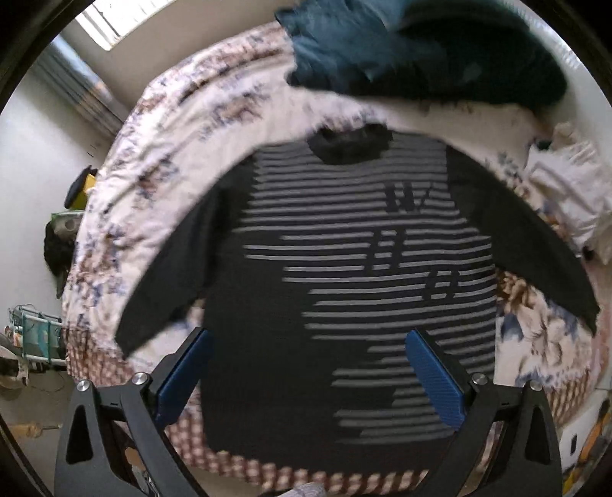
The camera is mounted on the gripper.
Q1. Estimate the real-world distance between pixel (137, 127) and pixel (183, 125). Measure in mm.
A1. 470 mm.

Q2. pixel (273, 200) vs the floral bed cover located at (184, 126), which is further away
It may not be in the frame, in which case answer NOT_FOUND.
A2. The floral bed cover located at (184, 126).

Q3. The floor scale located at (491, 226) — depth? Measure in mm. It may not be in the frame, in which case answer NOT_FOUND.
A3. NOT_FOUND

